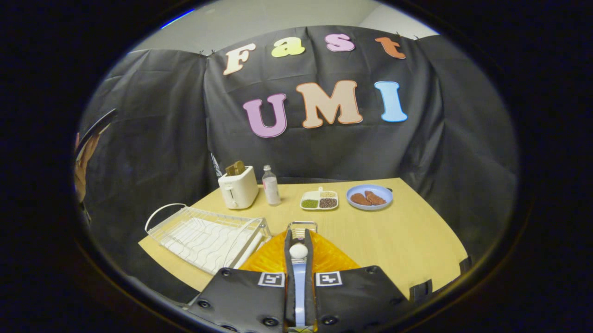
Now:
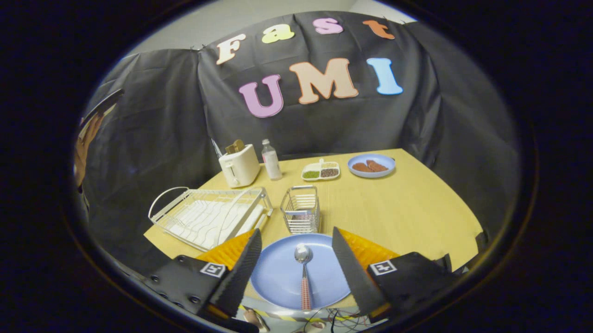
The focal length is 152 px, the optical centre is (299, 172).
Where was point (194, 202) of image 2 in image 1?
[190, 220]
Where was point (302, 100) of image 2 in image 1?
[305, 123]
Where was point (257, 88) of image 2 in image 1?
[262, 106]
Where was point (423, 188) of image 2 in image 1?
[417, 221]
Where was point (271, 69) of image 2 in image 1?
[278, 86]
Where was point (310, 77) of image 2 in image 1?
[316, 99]
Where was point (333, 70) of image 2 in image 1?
[340, 93]
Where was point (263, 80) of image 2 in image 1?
[268, 98]
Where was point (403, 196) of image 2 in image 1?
[398, 230]
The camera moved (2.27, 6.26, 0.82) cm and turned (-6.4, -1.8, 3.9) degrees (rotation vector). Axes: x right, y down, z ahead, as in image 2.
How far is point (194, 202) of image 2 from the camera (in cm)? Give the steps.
Match in image 1: (190, 220)
Lens distortion: too large to triangulate
Depth by eye ≈ 55.9 cm
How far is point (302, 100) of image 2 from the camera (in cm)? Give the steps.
Match in image 1: (305, 123)
Lens distortion: too large to triangulate
Depth by eye ≈ 81.2 cm
